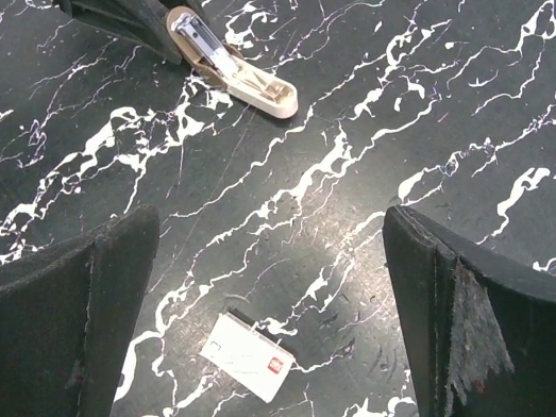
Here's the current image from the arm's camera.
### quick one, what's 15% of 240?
15% of 240 is 36.

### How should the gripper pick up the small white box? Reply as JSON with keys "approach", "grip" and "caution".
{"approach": "from above, jaws rotated to line up with two opposite sides", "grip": "light pinch", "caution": "don't crush it or scrape the surface underneath"}

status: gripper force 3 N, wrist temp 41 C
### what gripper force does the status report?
3 N

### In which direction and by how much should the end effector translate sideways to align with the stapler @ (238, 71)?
Estimate: 3.1 cm to the left.

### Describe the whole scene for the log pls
The view looks down on a black surface with white marble-like veining. A small white box with an orange-red mark lies near the bottom, and an open stapler with a tan and metal base is partly in view at the top. Two dark gripper fingers come in from the left and right edges, the right one with a worn patch.

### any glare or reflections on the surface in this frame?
Yes, a soft bright reflection near the middle

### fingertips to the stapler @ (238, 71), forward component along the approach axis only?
Approximately 17.4 cm.

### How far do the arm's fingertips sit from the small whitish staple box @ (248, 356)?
Close to 15.9 cm.

